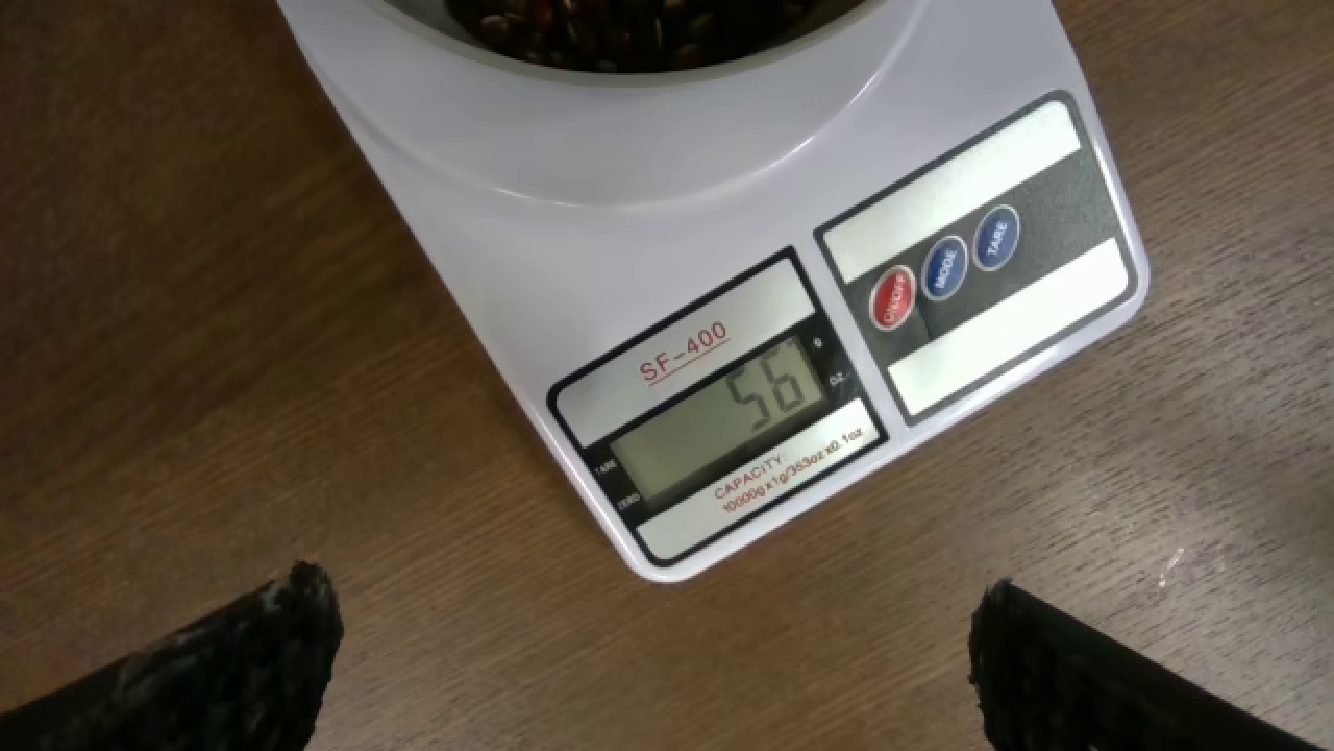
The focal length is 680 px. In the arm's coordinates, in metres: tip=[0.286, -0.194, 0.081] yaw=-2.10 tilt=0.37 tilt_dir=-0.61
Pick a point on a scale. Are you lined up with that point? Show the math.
Scale: at (776, 249)
Going straight down, the gripper lands at: (655, 488)
Offset right in the image ≈ 0.028 m
Offset up in the image ≈ 0.058 m
Image right, in the arm's axes = (cos(yaw), sin(yaw)) = (cos(-2.10), sin(-2.10)) = (-0.505, -0.863)
Image up, in the arm's axes = (-sin(yaw), cos(yaw)) = (0.863, -0.505)
Move = offset right * image right + offset up * image up = 0.028 * (-0.505, -0.863) + 0.058 * (0.863, -0.505) = (0.036, -0.053) m
Target = tip + move = (0.286, -0.194) + (0.036, -0.053) = (0.322, -0.247) m
Length of the move = sqrt(0.036^2 + (-0.053)^2) = 0.064 m
Lined up (within 0.02 m)? 0.064 >= 0.02, so no
